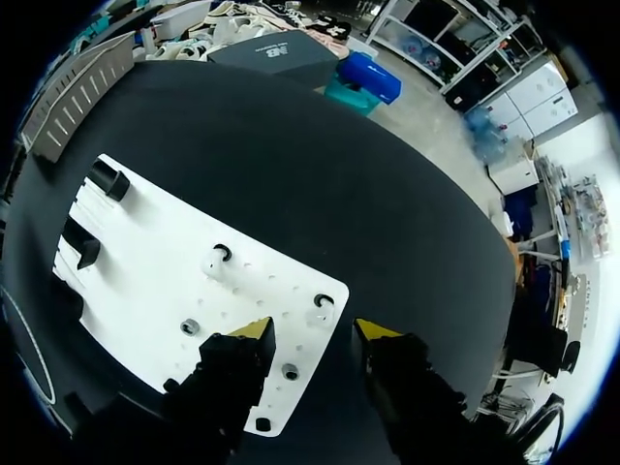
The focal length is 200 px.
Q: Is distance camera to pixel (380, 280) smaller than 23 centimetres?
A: yep
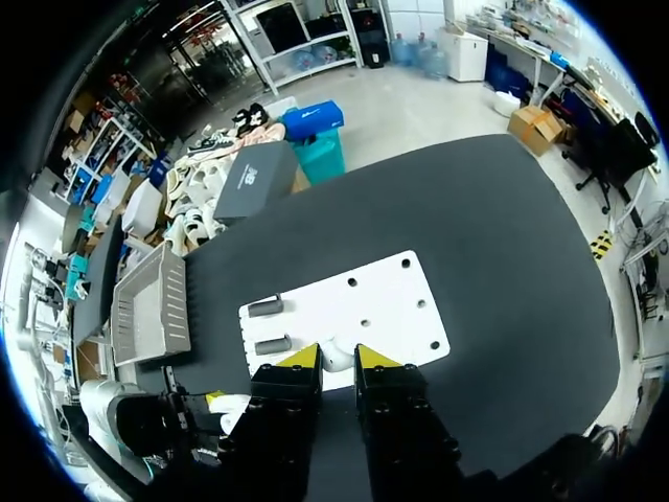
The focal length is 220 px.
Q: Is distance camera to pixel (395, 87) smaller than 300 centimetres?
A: yep
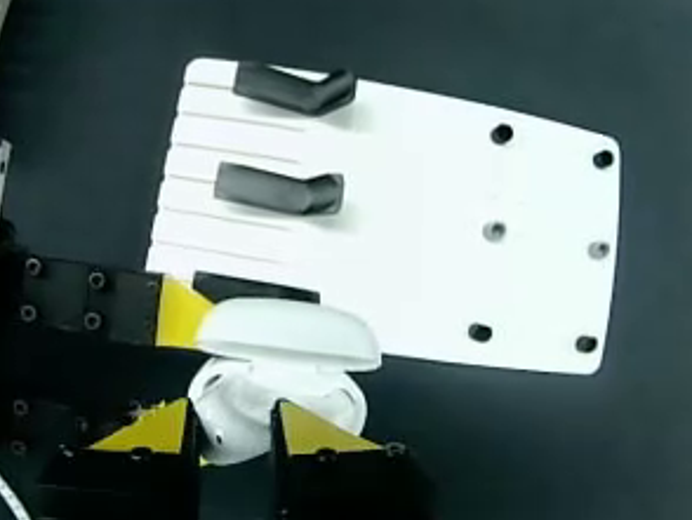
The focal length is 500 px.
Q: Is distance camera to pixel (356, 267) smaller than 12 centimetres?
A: nope
